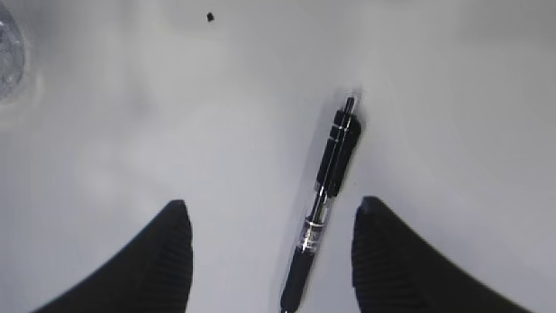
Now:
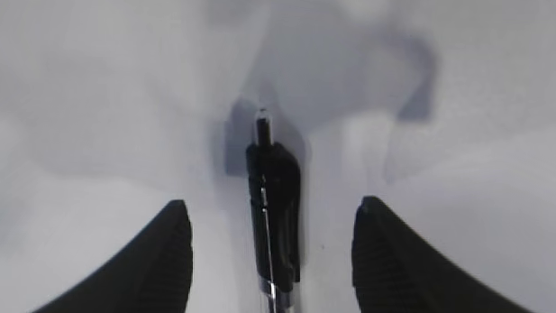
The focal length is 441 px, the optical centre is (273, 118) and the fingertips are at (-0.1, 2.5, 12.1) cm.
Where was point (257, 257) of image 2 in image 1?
[319, 169]
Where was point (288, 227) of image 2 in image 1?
[342, 161]
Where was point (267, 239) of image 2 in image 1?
[329, 160]
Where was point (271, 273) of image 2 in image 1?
[324, 181]
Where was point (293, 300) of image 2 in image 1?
[329, 205]
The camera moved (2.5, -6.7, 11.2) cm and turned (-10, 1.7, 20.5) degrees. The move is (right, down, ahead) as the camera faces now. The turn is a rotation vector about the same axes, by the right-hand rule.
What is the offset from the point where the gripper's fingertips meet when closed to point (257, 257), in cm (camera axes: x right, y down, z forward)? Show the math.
Same point in image 1: (319, 169)
Lens distortion: small
Without the rotation = (319, 169) rotated by (10, -1.7, -20.5) degrees = (307, 76)
Shift in y = 76 − 257 = -181 px
Pixels from centre = 76 − 118 = -42 px
Depth = (focal length × move down − pixels from centre × move ahead) / shift = (441 × (-6.7) − (-42) × 11.2) / (-181) = (-2954.7 − (-470.4)) / (-181) = -2484.3 / (-181) = 13.7 cm
Right of the camera = (x − centre x) × depth / focal length = (257 − 273) × 13.7 / 441 = -0.5 cm
Down from the camera = (y − centre y) × depth / focal length = (257 − 118) × 13.7 / 441 = 4.3 cm
From the fingertips = (right, down, depth) − fingertips = (-0.5, 4.3, 13.7) − (-0.1, 2.5, 12.1) = (-0.4, 1.8, 1.6) cm
Between the fingers? no
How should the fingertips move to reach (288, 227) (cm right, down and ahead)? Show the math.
Same point in image 1: (342, 161)
Lens distortion: small
Without the rotation = (342, 161) rotated by (10, -1.7, -20.5) degrees = (326, 61)
Shift in y = 61 − 227 = -166 px
Pixels from centre = 61 − 118 = -57 px
Depth = (focal length × move down − pixels from centre × move ahead) / shift = (441 × (-6.7) − (-57) × 11.2) / (-166) = (-2954.7 − (-638.4)) / (-166) = -2316.3 / (-166) = 14.0 cm
Right of the camera = (x − centre x) × depth / focal length = (288 − 273) × 14.0 / 441 = 0.5 cm
Down from the camera = (y − centre y) × depth / focal length = (227 − 118) × 14.0 / 441 = 3.5 cm
From the fingertips = (right, down, depth) − fingertips = (0.5, 3.5, 14.0) − (-0.1, 2.5, 12.1) = (0.6, 1.0, 1.9) cm
Between the fingers? maybe
